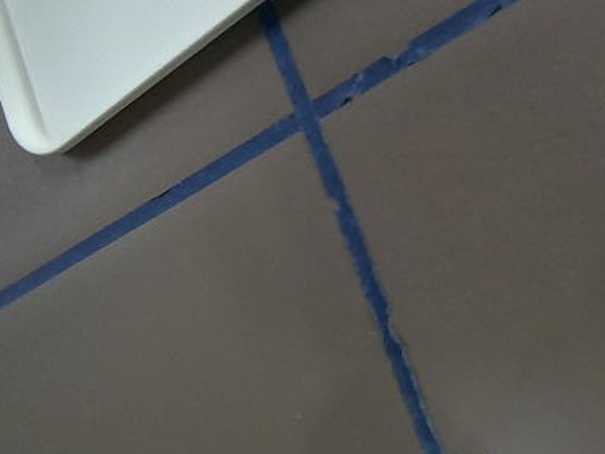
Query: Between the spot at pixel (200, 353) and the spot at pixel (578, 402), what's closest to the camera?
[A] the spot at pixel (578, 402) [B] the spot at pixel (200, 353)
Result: A
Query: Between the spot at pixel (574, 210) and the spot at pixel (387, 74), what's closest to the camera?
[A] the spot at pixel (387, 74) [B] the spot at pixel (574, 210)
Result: B
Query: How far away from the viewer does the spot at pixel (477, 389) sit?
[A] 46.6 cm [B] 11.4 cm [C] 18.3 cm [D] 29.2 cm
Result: D
